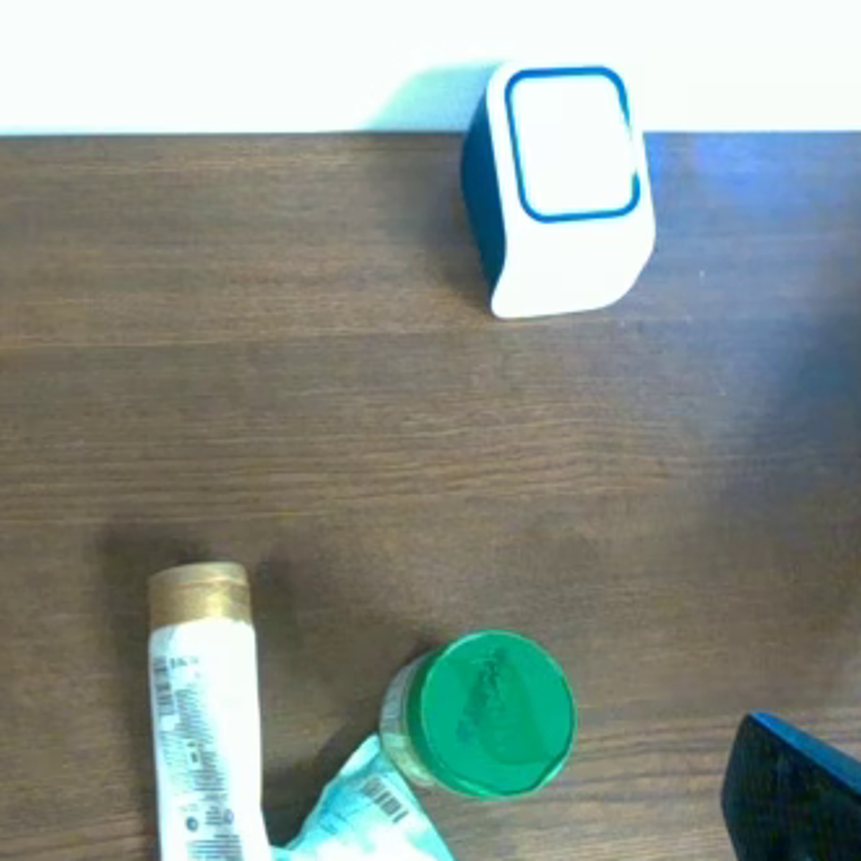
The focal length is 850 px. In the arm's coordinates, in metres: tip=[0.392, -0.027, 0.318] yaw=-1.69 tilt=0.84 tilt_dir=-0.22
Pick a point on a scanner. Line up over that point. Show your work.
Scanner: at (560, 188)
Where the gripper would land: (236, 798)
Error right in the image: about 0.160 m
Error up in the image: about 0.310 m
Image right, in the arm's axes = (cos(yaw), sin(yaw)) = (cos(-1.69), sin(-1.69)) = (-0.119, -0.993)
Image up, in the arm's axes = (-sin(yaw), cos(yaw)) = (0.993, -0.119)
Move = error right * image right + error up * image up = 0.160 * (-0.119, -0.993) + 0.310 * (0.993, -0.119) = (0.289, -0.196) m
New position = tip + move = (0.392, -0.027) + (0.289, -0.196) = (0.681, -0.223) m
Length of the move = sqrt(0.289^2 + (-0.196)^2) = 0.349 m
Lined up before moving (within 0.02 m)? 0.349 >= 0.02, so no
